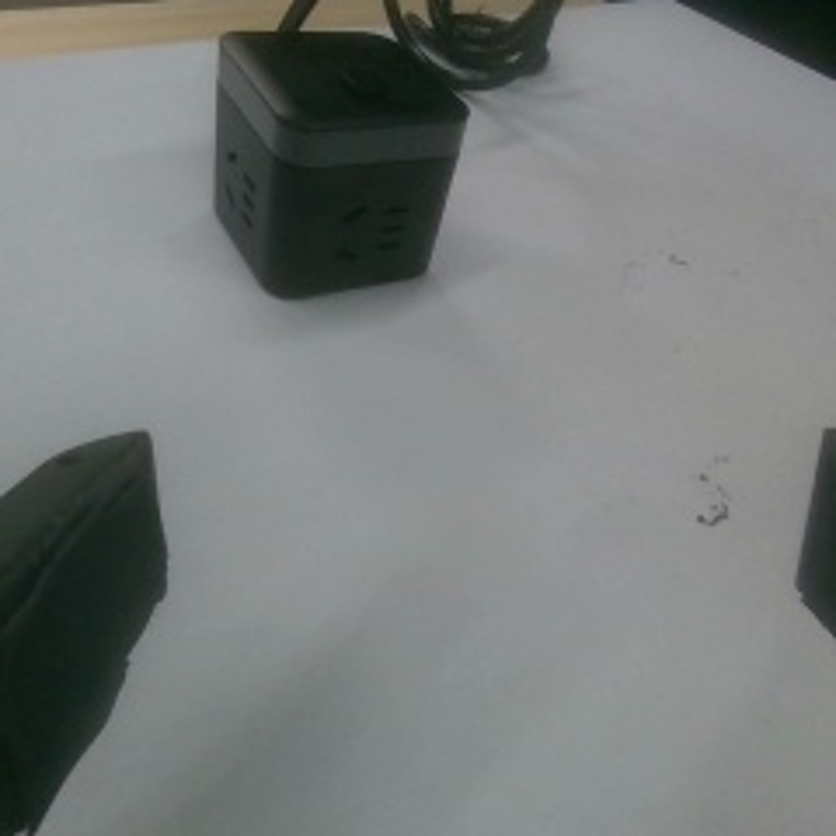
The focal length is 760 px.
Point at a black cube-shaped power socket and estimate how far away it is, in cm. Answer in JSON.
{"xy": [339, 158], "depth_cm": 20.2}
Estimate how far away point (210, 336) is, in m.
0.21
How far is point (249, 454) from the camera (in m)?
0.19
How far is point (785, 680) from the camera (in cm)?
17.5
